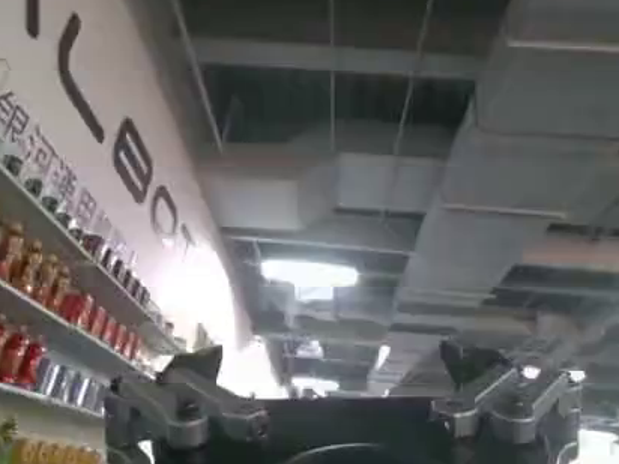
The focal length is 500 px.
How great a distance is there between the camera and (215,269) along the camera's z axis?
6.125 meters

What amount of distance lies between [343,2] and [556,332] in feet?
18.724

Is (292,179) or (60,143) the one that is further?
(292,179)

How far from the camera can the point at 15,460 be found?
74.06 inches

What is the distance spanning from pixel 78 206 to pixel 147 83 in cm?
122.2

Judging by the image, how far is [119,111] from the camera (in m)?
3.173

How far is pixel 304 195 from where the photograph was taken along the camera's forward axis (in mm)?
5099

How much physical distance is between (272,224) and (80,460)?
355.8cm

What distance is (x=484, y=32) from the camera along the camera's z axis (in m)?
3.465

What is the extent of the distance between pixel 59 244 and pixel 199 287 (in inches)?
133.45

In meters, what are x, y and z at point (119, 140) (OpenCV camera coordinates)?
(-1.226, -0.590, 3.212)

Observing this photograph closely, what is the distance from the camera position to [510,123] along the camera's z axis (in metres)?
3.343

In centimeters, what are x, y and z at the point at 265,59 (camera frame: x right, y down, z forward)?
(-33.6, -130.6, 377.7)

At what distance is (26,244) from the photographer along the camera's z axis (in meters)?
1.954

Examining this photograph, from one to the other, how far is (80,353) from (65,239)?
2.649 feet

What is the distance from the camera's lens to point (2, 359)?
1815 mm

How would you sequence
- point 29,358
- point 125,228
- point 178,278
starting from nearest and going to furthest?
1. point 29,358
2. point 125,228
3. point 178,278

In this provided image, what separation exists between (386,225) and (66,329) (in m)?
4.264

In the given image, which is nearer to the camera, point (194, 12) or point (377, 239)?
point (194, 12)

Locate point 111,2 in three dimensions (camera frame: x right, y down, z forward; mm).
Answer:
(-1162, -1349, 2922)

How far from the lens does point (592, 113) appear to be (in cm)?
315.8

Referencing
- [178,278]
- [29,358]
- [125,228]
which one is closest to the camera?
[29,358]

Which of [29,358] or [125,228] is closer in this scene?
[29,358]
